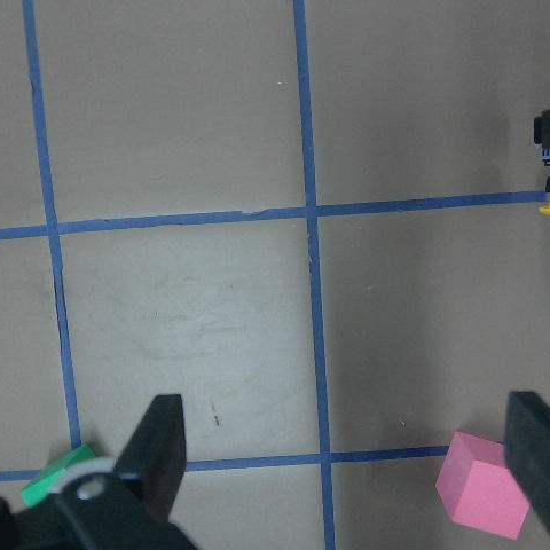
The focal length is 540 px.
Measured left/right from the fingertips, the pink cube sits 13.4 centimetres to the right.
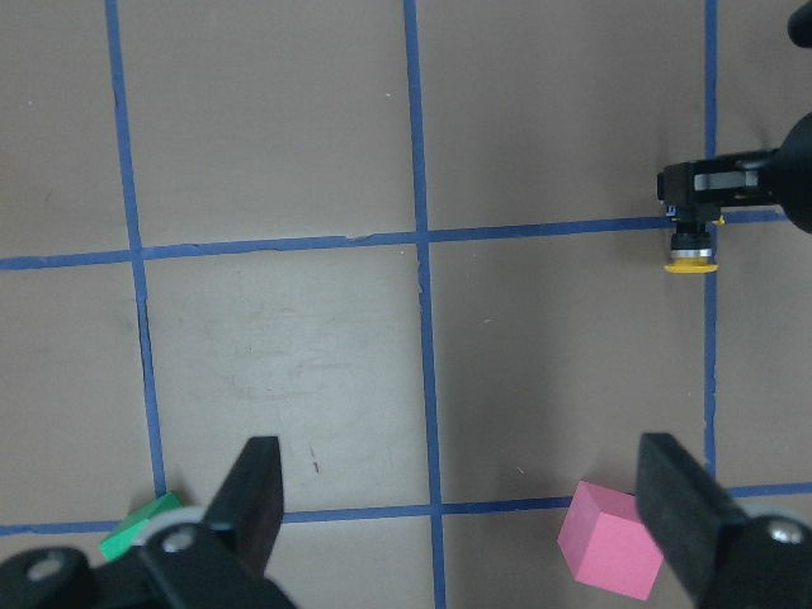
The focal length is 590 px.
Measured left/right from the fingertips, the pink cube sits 13.2 centimetres to the right.
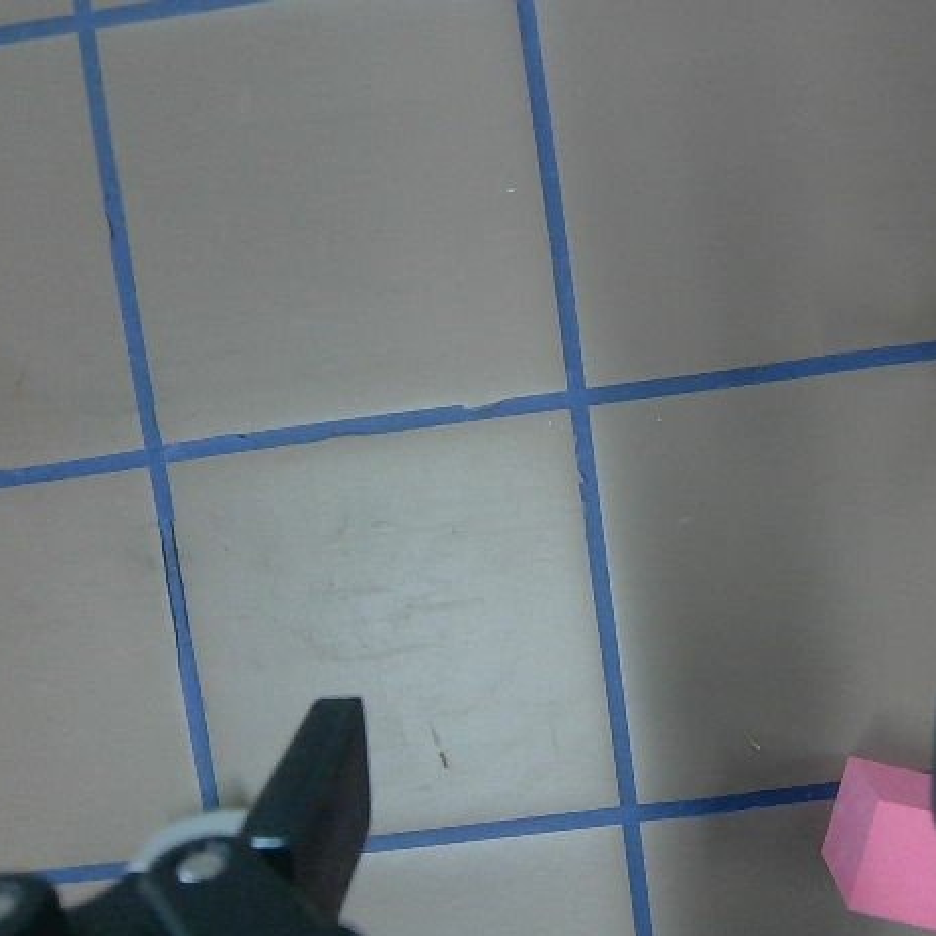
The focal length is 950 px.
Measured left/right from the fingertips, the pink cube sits 13.7 centimetres to the right.
